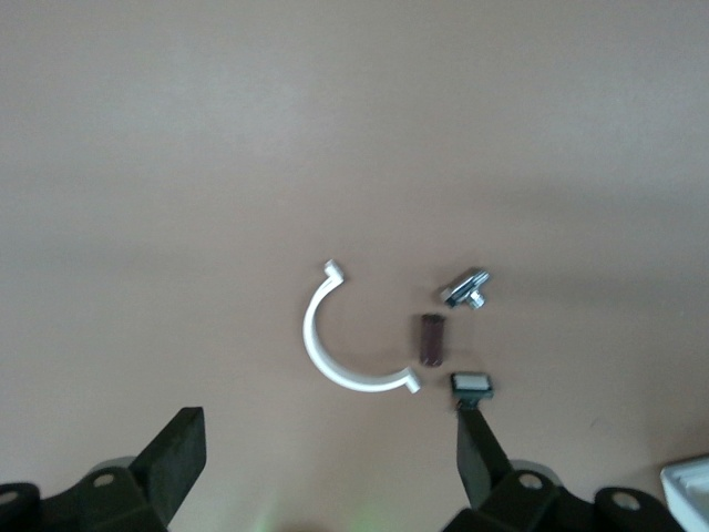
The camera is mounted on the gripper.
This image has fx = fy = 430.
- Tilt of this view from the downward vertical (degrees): 17 deg
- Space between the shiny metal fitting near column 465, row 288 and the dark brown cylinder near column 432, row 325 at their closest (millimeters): 17 mm
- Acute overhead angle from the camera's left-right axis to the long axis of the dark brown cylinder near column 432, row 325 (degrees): 89 deg
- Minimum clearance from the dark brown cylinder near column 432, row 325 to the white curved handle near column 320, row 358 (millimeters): 18 mm
